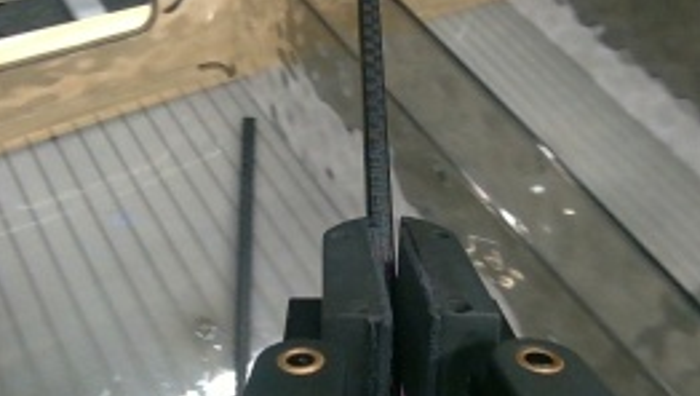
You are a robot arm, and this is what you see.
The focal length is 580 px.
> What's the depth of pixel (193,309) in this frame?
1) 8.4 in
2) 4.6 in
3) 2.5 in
1)
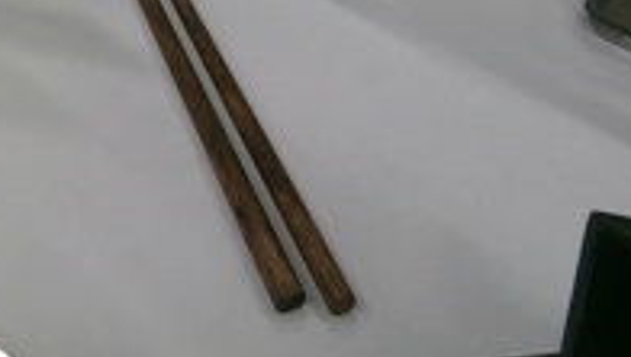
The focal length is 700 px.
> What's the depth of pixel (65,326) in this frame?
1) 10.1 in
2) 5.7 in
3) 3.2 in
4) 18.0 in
2)
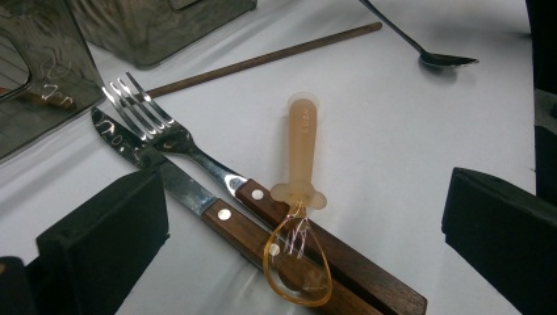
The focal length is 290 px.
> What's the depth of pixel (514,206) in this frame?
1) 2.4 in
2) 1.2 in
1)
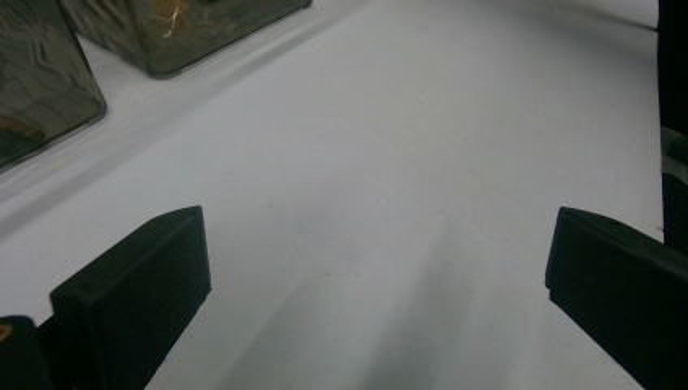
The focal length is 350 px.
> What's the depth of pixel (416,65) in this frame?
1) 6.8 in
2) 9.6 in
2)
